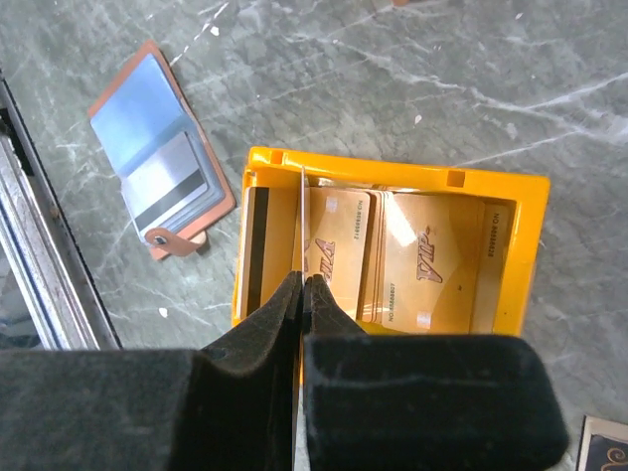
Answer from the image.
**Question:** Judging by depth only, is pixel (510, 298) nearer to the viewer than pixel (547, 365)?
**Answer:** yes

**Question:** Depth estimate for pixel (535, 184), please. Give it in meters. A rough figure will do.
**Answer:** approx. 0.15 m

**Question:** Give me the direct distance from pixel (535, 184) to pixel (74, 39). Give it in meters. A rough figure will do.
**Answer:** approx. 0.43 m

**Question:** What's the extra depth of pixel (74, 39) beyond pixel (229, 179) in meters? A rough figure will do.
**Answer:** approx. 0.07 m

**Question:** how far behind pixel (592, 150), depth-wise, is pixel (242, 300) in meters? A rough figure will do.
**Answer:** approx. 0.05 m

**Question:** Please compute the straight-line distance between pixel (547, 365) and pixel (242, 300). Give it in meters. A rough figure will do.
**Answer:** approx. 0.19 m

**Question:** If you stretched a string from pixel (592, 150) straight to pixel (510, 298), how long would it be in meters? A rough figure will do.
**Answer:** approx. 0.11 m

